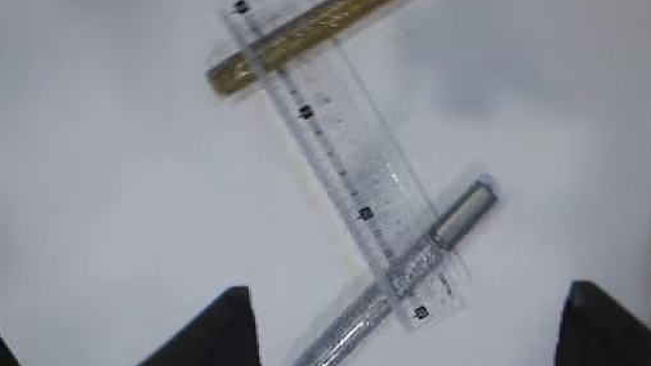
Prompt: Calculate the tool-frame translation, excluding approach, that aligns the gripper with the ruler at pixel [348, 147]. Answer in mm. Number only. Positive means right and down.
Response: (-23, 36)

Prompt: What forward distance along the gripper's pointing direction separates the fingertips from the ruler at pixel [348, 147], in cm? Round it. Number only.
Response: 17

